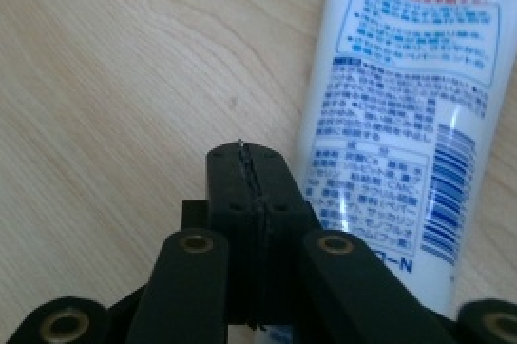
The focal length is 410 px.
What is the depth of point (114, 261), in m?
0.13
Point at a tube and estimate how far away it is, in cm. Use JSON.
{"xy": [413, 103], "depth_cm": 10.3}
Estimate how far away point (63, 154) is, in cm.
14.2
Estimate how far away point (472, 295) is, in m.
0.11
